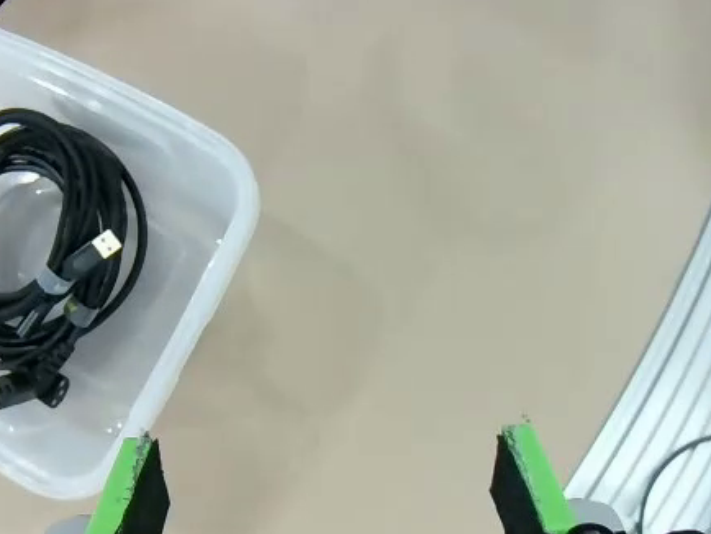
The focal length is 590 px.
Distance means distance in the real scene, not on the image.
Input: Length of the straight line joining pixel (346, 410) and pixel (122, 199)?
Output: 20.0 centimeters
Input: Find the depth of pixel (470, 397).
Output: 39.6 centimeters
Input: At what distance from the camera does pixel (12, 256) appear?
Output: 37.9 centimeters
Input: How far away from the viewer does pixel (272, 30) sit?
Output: 43.3 centimeters
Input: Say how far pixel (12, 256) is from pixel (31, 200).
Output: 4.3 centimeters
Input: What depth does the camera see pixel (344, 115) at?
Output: 42.4 centimeters
